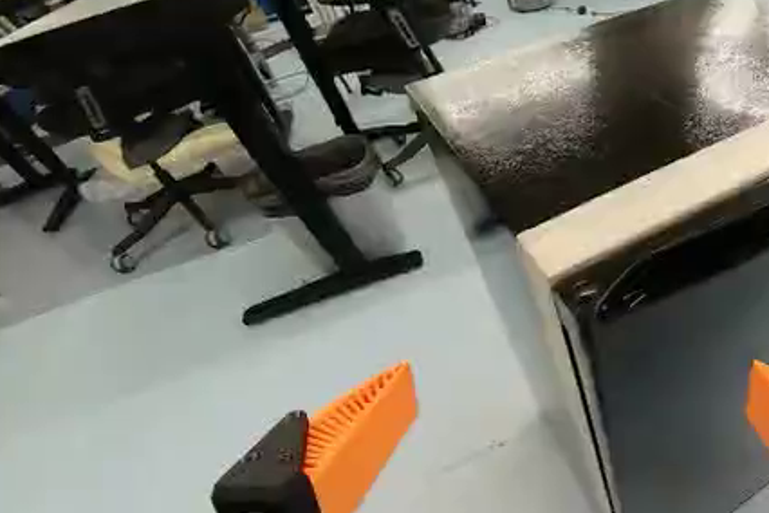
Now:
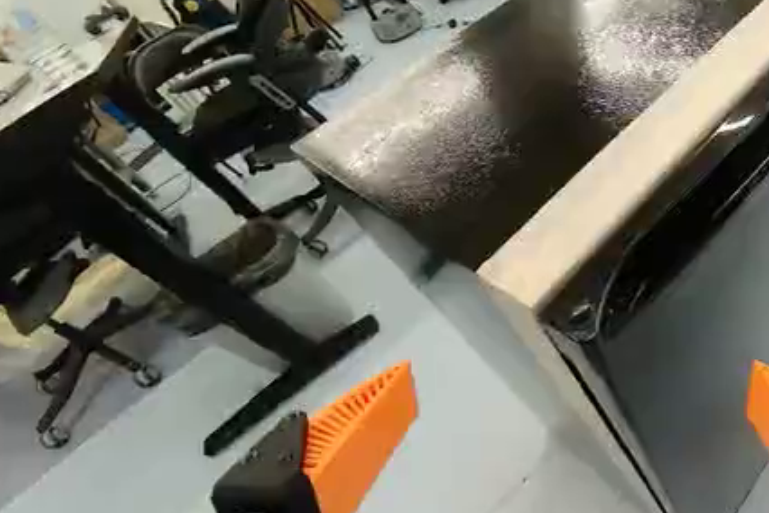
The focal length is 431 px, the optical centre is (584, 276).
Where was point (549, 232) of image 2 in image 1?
[587, 223]
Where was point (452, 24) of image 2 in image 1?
[581, 11]
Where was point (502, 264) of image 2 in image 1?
[537, 236]
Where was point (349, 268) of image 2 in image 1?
[415, 203]
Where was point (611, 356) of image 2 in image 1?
[600, 339]
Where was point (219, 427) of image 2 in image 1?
[261, 302]
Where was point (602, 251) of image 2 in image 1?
[622, 253]
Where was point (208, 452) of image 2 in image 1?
[246, 321]
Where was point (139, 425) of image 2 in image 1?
[197, 278]
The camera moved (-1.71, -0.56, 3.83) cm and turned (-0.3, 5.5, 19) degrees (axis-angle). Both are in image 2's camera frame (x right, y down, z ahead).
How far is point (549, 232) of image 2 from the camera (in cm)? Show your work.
In image 1: (587, 223)
Lens distortion: small
Without the rotation = (587, 223) rotated by (0.3, -5.5, -19) degrees = (528, 229)
Disparity in x = 528 - 549 = -21 px
Pixels from centre = 528 - 584 = -56 px
Depth = (focal length * move right - pixels from centre * move ahead) / disparity = (431 * (-1.71) - (-56) * 3.83) / (-21) = (-737.01 - (-214.48)) / (-21) = -522.53 / (-21) = 24.9 cm
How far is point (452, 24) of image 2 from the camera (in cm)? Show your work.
In image 1: (581, 11)
Lens distortion: small
Without the rotation = (581, 11) rotated by (0.3, -5.5, -19) degrees = (452, 26)
Disparity in y = 26 - 24 = 2 px, too small to triangulate
Estimated depth: about 324.7 cm
